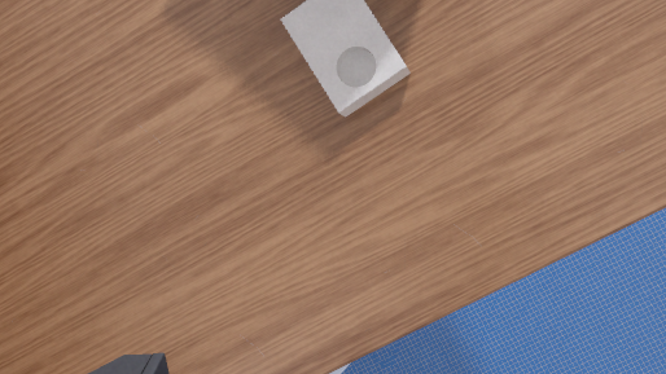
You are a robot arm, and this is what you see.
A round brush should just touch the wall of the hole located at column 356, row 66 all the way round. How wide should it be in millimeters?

28mm

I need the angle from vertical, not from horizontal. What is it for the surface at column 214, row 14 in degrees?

90°

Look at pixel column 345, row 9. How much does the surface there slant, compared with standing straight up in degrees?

90°

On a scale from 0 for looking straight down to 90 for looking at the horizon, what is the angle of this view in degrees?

16°

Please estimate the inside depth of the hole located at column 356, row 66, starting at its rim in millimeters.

10mm

